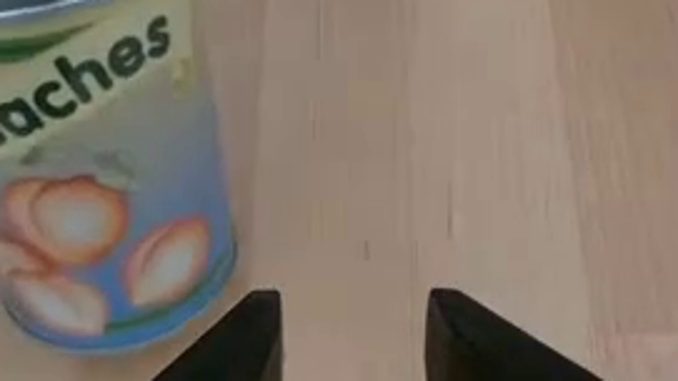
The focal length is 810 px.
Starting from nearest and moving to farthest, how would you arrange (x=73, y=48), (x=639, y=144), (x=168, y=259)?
(x=73, y=48) < (x=168, y=259) < (x=639, y=144)

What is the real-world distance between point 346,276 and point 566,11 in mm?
116

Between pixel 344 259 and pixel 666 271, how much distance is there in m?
0.09

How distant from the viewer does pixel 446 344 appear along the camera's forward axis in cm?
9.4

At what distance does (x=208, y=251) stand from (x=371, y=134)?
7.2 cm

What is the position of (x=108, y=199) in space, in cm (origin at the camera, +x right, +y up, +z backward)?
(-5.1, -0.2, -17.5)

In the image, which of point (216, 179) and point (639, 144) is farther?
point (639, 144)

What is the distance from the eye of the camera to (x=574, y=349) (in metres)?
0.22

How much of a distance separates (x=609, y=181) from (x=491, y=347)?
166 mm

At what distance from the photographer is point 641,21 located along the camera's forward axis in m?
0.27

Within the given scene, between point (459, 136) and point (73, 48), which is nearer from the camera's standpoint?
point (73, 48)

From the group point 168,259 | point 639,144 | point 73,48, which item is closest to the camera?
point 73,48

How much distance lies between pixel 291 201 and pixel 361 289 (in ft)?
0.12

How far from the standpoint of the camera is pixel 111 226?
0.593ft

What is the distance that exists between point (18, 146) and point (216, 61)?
119mm

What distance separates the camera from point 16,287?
19.6 centimetres

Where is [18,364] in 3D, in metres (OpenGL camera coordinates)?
(-0.093, -0.050, -0.228)

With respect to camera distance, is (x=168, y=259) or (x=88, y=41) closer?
(x=88, y=41)

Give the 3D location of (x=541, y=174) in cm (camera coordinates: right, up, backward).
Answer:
(5.9, 0.5, -24.3)

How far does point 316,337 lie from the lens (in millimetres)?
225

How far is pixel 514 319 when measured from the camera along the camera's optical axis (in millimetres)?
224

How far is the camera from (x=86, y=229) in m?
0.18

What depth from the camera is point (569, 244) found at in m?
0.23
